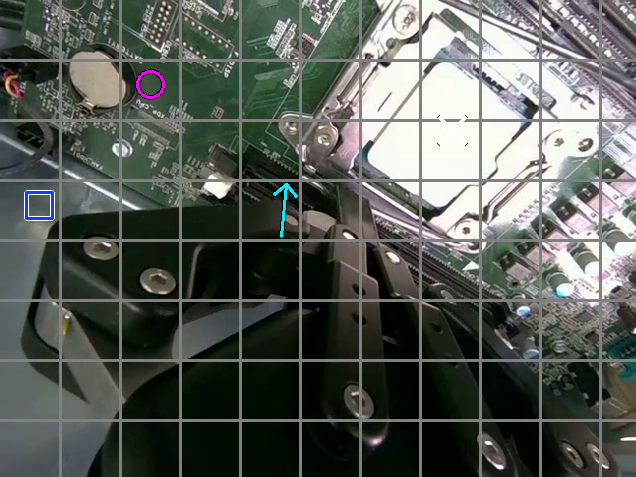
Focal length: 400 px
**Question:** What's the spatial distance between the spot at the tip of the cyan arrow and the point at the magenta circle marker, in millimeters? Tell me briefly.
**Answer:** approx 62 mm

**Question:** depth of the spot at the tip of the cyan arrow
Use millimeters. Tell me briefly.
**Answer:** The depth is 157 mm.

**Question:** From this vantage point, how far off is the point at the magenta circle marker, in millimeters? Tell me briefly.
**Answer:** 144 mm from the camera.

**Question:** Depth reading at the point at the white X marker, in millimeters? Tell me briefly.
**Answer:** About 138 mm from the camera.

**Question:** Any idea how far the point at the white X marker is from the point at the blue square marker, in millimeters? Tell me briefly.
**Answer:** Straight line: 154 mm.

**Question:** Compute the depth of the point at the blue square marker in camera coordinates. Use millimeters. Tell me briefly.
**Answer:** Maybe 146 mm.

